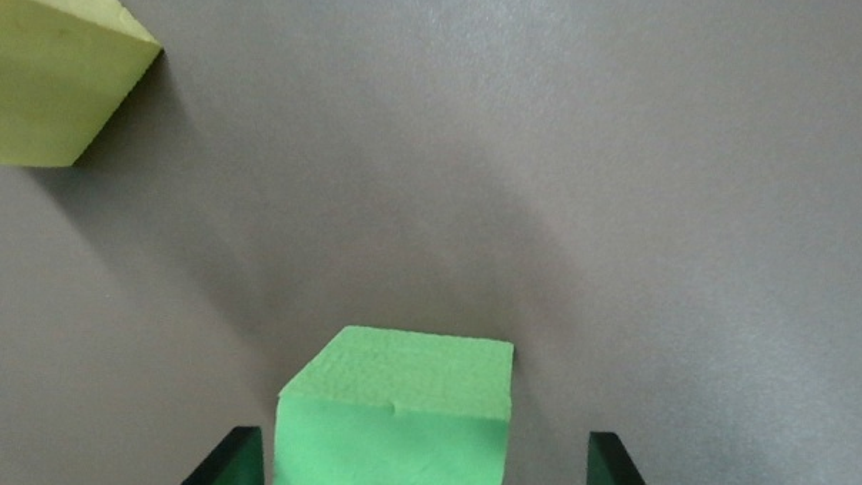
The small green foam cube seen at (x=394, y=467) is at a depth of 138 millimetres.
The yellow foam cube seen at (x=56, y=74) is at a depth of 165 millimetres.
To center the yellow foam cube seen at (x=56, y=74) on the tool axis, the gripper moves 111 millimetres to the left and 115 millimetres up.
